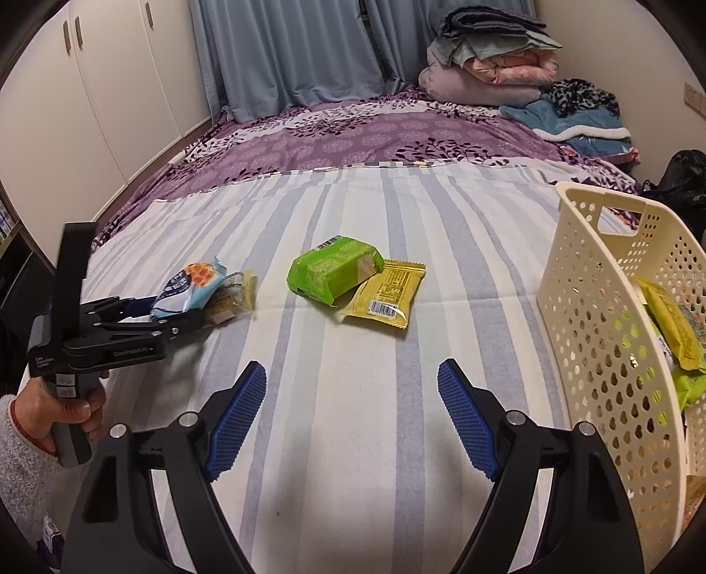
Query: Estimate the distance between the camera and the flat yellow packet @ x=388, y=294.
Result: 218 mm.
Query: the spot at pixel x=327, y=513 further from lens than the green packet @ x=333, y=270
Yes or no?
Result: No.
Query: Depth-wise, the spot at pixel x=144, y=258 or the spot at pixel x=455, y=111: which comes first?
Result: The spot at pixel x=144, y=258.
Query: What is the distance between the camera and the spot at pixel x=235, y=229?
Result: 374 mm.
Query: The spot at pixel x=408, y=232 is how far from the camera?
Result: 295 mm.
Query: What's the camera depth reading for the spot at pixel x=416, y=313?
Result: 216 mm.
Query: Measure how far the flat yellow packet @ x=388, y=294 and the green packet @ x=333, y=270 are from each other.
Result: 48 mm.
